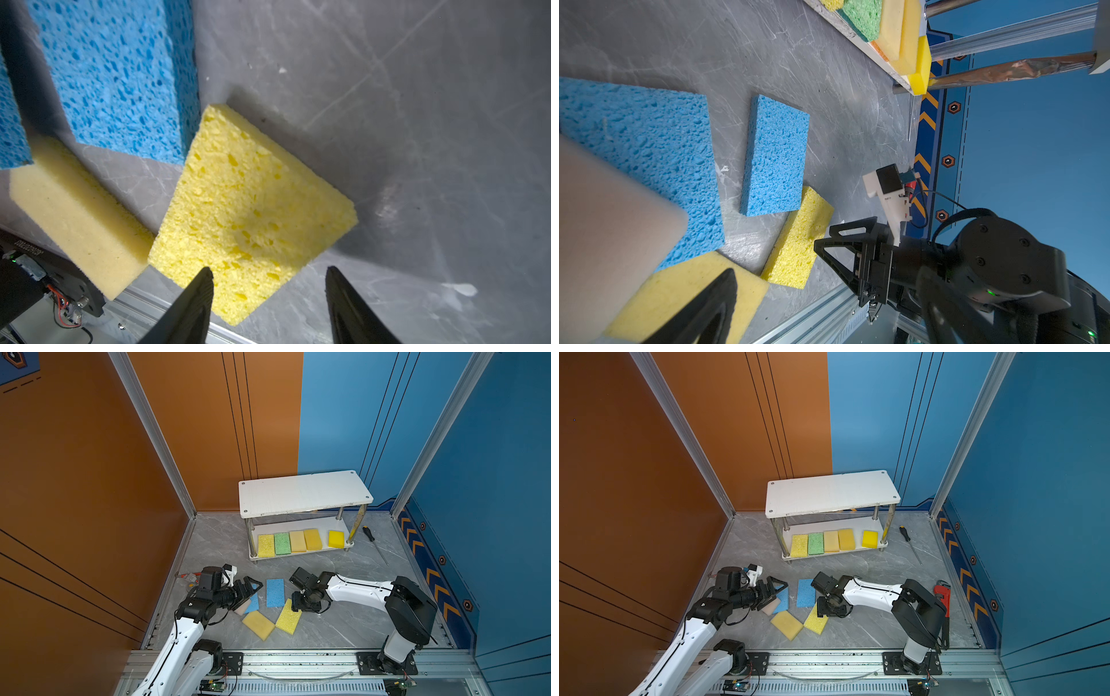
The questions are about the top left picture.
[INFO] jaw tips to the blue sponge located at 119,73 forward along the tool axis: 33mm
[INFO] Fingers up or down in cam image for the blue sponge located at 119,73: Up
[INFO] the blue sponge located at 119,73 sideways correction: Left by 65mm
